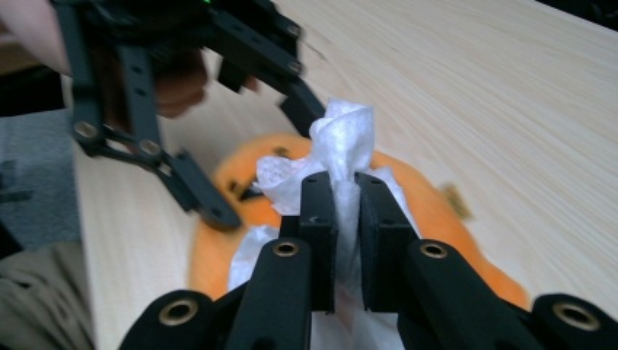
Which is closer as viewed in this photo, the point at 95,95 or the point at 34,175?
the point at 95,95

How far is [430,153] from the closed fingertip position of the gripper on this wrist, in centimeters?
17.6

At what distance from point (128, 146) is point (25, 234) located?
1211 mm

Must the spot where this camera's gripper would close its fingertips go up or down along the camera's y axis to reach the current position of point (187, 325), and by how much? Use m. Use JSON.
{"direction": "down", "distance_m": 0.018}

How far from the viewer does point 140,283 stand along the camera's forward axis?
195 millimetres

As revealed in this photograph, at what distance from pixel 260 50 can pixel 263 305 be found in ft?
0.429

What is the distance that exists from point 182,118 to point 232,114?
46 millimetres

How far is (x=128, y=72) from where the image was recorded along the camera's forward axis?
0.127 metres

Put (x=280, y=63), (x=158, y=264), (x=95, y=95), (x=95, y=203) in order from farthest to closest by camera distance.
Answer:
(x=95, y=203) → (x=158, y=264) → (x=280, y=63) → (x=95, y=95)

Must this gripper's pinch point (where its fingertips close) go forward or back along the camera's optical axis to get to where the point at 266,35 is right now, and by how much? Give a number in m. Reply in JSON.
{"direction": "forward", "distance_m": 0.057}

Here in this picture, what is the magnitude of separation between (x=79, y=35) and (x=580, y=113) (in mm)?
379

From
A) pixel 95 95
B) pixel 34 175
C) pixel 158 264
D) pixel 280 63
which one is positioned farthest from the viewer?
pixel 34 175

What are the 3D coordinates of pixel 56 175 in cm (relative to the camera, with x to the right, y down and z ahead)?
(-92.2, 0.3, 114.8)

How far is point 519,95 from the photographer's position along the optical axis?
30.9 cm

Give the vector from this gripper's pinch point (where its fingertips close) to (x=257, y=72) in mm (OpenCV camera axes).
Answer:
(-35, -59, 50)

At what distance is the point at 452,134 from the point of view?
0.275 meters

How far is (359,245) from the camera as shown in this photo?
8.7cm

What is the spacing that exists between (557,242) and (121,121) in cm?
26.7

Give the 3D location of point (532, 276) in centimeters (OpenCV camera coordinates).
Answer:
(13.8, 6.2, 19.3)

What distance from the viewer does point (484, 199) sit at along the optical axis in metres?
0.231

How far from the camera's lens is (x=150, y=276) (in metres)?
0.198

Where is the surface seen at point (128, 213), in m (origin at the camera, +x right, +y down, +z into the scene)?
(-0.130, 0.028, 0.228)

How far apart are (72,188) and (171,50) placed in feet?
4.026

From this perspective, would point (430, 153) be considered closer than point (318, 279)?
No

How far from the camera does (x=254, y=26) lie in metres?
0.169

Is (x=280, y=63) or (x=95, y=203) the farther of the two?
(x=95, y=203)

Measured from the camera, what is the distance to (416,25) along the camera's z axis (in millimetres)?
406
